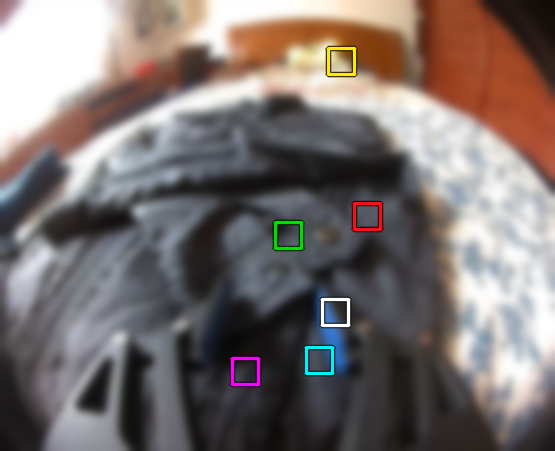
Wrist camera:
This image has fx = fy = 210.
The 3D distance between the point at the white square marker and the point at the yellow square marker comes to 1642 mm.
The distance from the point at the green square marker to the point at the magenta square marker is 95 mm.
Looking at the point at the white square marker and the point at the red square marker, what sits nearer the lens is the point at the white square marker.
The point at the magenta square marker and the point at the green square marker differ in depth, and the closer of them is the point at the magenta square marker.
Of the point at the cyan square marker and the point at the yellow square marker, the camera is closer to the point at the cyan square marker.
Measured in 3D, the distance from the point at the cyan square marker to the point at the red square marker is 116 mm.
